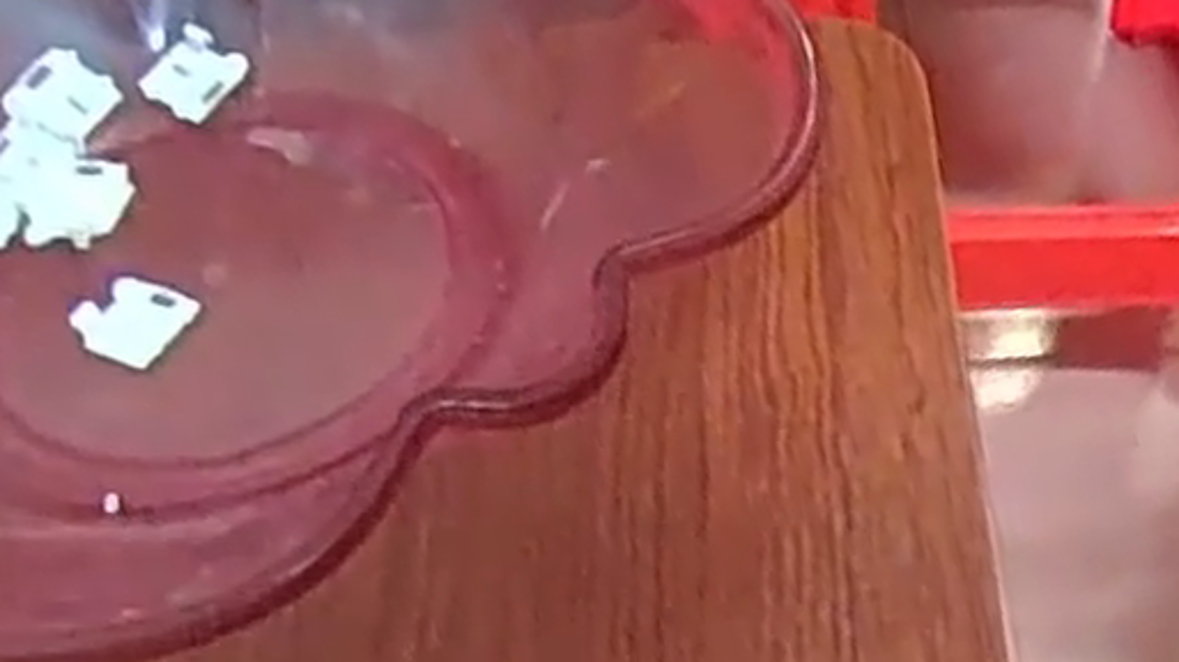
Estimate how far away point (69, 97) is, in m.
0.388
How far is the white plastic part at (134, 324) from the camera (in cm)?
34.6
